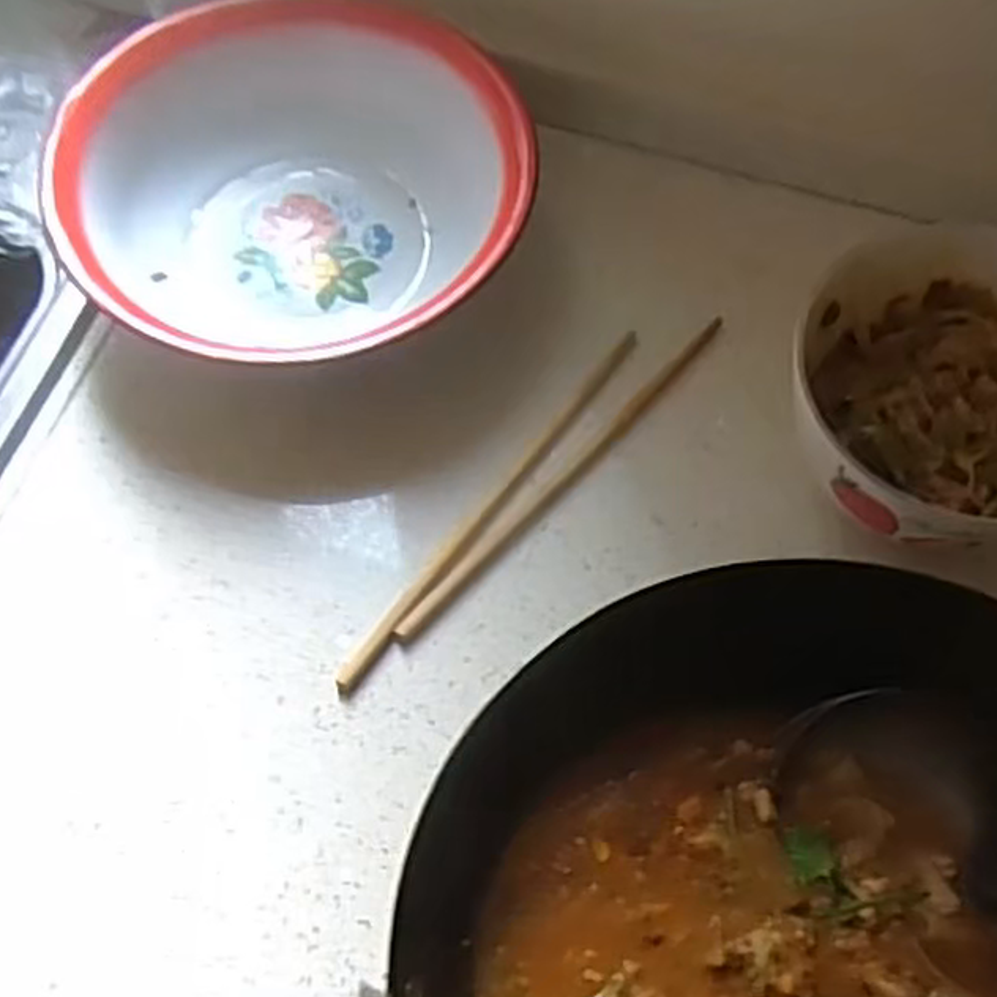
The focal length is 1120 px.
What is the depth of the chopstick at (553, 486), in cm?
54.1
